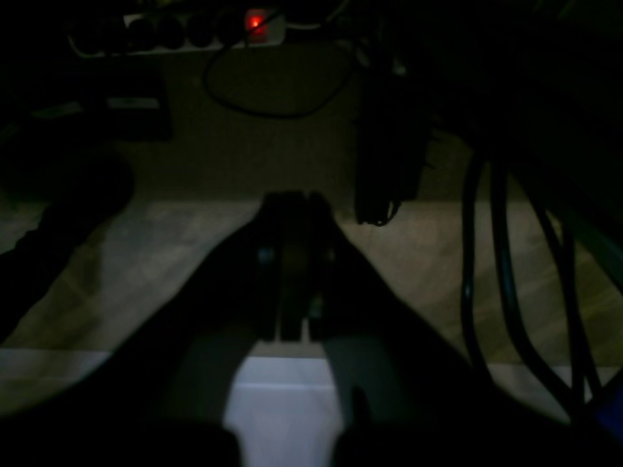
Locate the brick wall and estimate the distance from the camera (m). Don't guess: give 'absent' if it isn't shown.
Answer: absent
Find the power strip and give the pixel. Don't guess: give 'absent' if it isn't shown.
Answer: [188, 29]
